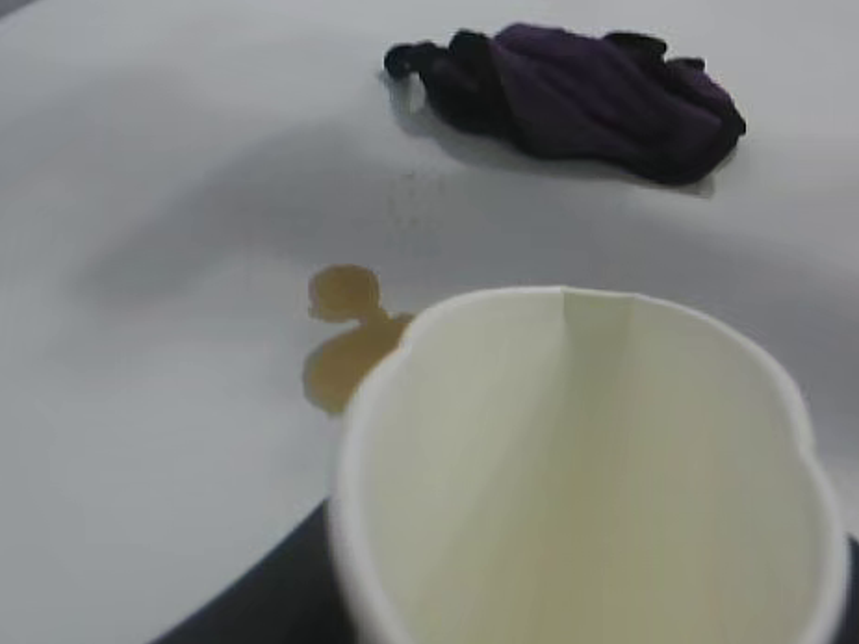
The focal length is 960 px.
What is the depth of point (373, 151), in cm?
29.8
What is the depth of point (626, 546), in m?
0.13
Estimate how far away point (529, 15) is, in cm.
36.9
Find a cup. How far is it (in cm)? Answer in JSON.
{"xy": [590, 550], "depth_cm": 13.4}
